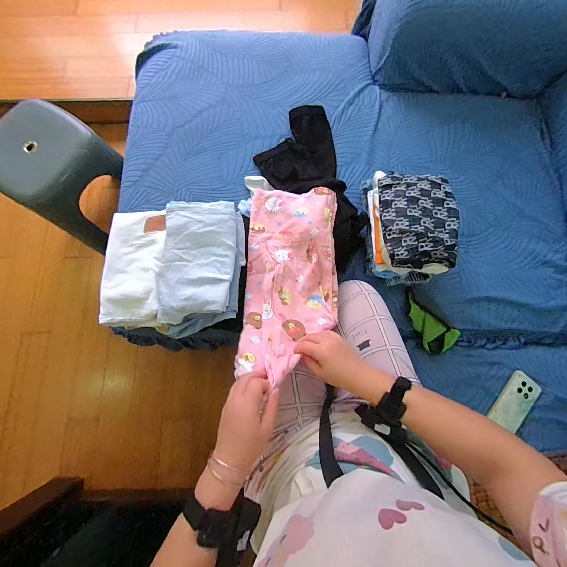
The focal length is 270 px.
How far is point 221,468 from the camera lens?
367 millimetres

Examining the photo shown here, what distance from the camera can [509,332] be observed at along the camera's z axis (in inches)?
28.95

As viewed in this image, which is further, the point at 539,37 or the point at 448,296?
the point at 539,37

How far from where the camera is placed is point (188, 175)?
80.2 centimetres

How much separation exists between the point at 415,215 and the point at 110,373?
1.26 m

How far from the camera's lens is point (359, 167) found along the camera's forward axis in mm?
815

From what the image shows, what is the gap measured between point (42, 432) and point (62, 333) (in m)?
0.44

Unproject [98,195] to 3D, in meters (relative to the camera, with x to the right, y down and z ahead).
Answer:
(-0.772, -0.369, 1.129)

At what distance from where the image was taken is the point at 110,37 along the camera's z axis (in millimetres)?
1496

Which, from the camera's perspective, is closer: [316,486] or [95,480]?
[316,486]

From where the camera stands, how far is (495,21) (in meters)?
0.79

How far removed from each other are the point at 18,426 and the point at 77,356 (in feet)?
1.31

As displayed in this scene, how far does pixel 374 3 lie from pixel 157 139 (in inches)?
32.50

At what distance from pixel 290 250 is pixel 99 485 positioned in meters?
1.20

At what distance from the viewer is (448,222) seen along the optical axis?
1.945ft

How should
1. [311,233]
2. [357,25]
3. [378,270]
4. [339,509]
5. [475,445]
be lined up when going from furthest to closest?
[357,25], [378,270], [311,233], [475,445], [339,509]

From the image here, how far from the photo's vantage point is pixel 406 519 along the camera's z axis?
0.811 ft

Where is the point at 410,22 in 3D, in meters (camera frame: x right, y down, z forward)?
(0.367, -0.755, 0.781)

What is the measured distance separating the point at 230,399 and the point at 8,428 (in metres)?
1.37

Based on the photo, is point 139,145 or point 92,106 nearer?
point 139,145

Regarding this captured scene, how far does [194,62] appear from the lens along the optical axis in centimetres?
87.7

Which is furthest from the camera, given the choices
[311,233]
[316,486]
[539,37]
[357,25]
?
[357,25]

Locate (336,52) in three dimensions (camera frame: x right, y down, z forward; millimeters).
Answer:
(179, -774, 903)
